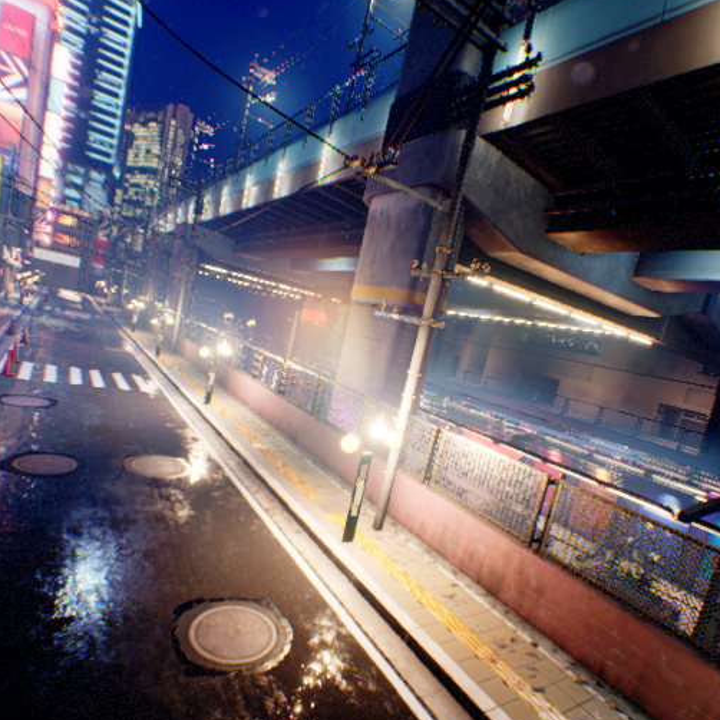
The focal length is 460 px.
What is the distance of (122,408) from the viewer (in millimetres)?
14276

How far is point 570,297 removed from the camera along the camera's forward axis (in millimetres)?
17985

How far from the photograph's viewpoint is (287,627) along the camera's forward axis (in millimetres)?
5693

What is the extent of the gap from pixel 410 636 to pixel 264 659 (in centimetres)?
192

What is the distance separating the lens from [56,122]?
5326 centimetres

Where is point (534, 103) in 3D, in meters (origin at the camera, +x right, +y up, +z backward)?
(4.08, 5.91, -11.19)

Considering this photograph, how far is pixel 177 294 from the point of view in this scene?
39.9 meters

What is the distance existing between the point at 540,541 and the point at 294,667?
3835 millimetres

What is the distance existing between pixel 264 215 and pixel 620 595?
90.9 feet

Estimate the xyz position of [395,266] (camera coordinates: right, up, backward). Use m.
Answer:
(1.02, 2.65, -13.50)

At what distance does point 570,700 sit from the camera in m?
5.12

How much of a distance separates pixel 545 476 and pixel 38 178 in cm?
6314

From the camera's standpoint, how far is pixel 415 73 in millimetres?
14273

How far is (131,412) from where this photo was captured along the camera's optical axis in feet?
45.9

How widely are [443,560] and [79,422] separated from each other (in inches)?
391

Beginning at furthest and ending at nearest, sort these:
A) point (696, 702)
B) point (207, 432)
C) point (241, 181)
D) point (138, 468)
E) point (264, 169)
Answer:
point (241, 181), point (264, 169), point (207, 432), point (138, 468), point (696, 702)

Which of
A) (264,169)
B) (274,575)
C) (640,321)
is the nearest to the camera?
(274,575)

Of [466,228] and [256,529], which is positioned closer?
[256,529]

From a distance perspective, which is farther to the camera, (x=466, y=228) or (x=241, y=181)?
(x=241, y=181)

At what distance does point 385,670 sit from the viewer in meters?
5.28

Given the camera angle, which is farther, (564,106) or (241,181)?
(241,181)

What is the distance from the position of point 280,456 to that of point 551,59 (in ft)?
37.6

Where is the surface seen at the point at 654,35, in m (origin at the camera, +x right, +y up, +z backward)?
(5.52, 6.02, -9.05)
